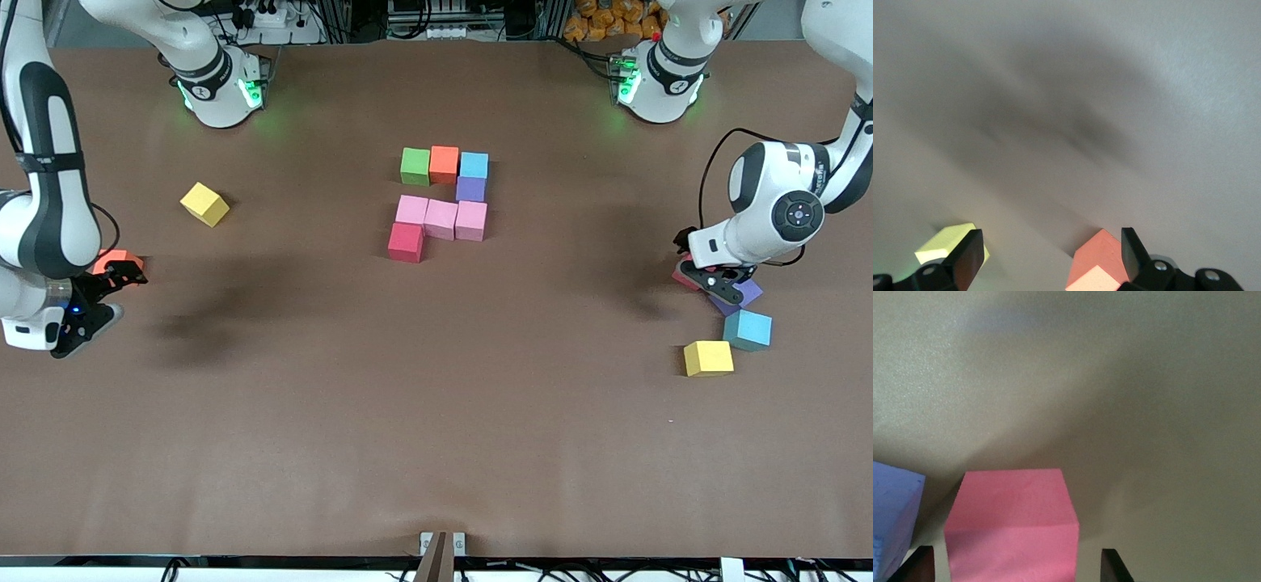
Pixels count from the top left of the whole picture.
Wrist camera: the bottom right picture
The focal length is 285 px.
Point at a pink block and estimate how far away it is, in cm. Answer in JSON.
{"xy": [1012, 544], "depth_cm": 12.6}
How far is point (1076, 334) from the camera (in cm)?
15.1
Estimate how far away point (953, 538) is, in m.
0.123
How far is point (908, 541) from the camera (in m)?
0.180
